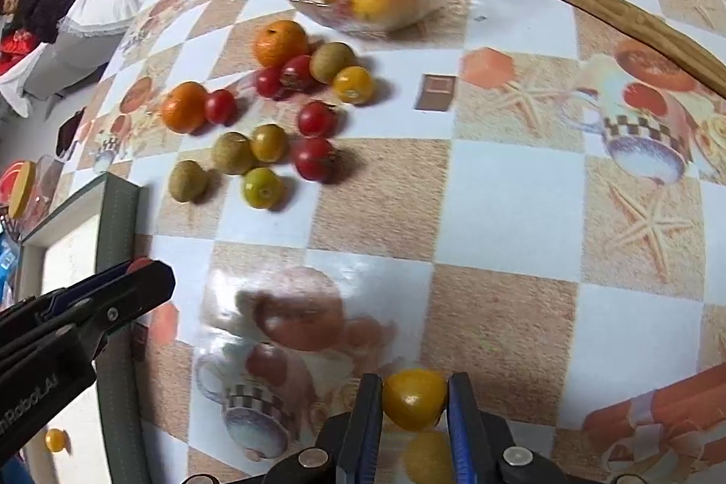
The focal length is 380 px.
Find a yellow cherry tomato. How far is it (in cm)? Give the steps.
Location: (413, 399)
Edge pixels: (414, 368), (414, 430)
Size in pixels = 430 − 368 = 62 px
Real size ≈ 2.0 cm
Distance from the camera = focal length × real size ÷ size in pixels = 380 × 2.0 ÷ 62 = 12.3 cm
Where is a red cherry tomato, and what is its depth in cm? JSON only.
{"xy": [317, 119], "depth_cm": 18.2}
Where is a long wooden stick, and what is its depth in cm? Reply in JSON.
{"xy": [638, 24], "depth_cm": 15.3}
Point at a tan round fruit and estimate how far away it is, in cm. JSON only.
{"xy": [187, 180], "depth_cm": 19.3}
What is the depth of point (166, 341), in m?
0.20
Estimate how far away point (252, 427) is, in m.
0.18
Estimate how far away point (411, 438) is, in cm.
16.2
